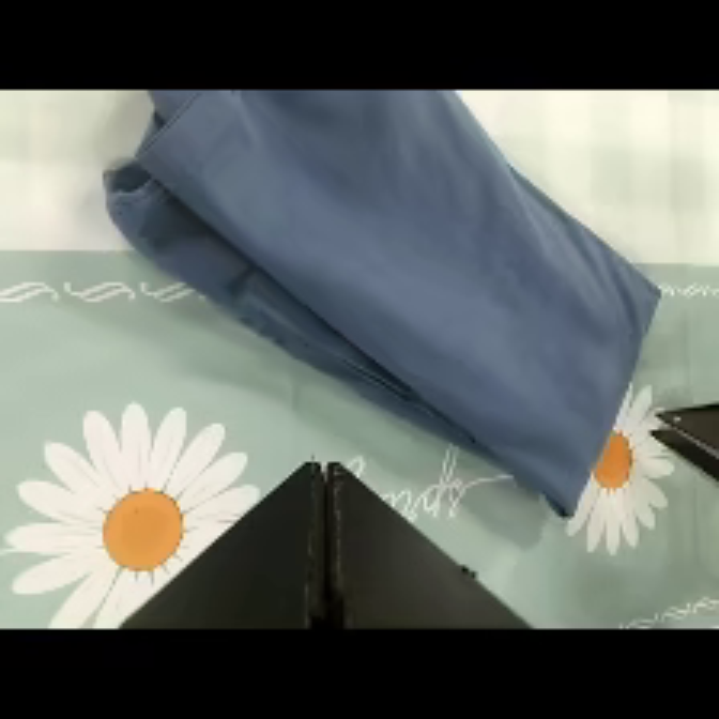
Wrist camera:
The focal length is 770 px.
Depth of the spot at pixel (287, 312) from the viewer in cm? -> Close to 40.1 centimetres.
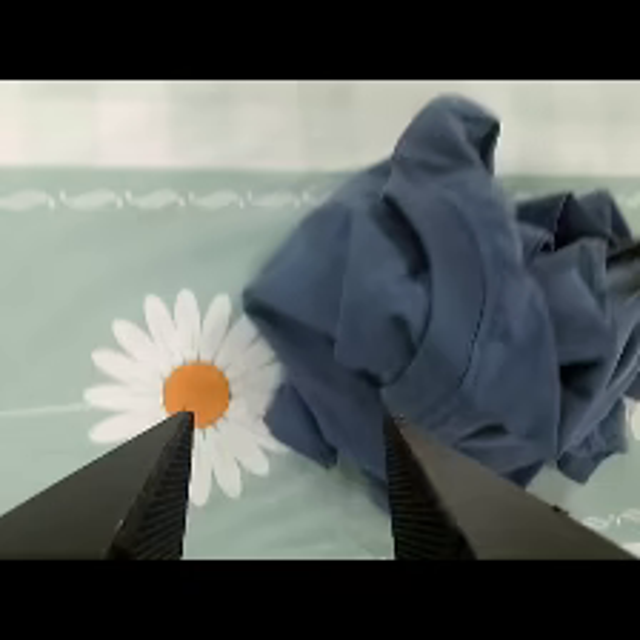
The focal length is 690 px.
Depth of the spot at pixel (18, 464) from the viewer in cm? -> Close to 34.6 centimetres.
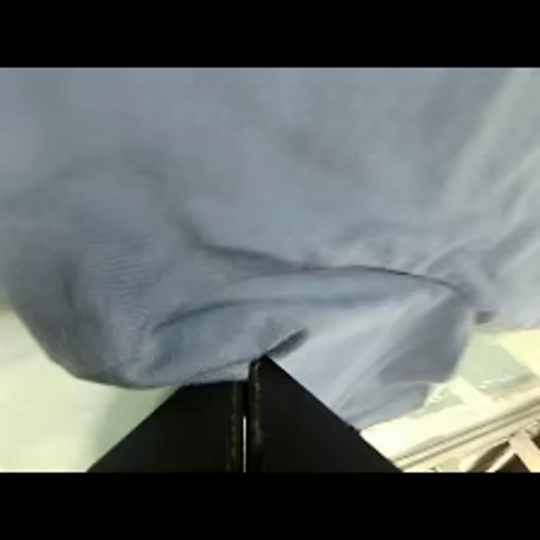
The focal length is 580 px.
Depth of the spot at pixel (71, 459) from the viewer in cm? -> Close to 19.0 centimetres.
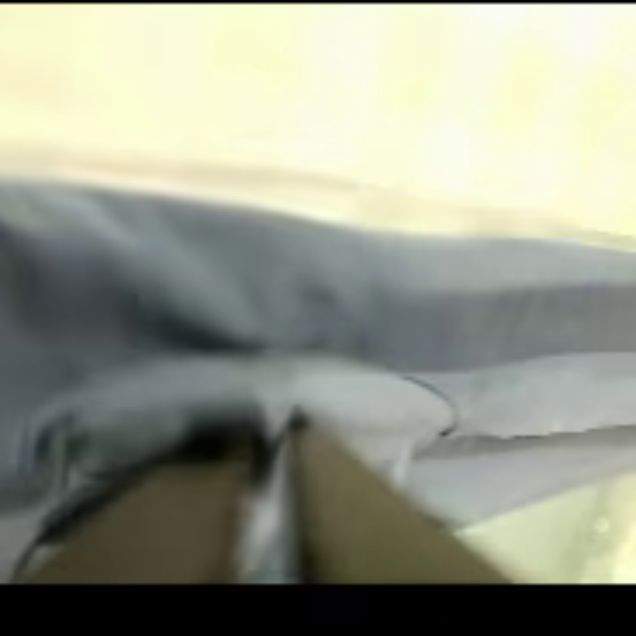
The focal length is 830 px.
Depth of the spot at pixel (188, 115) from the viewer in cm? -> Close to 23.4 centimetres.
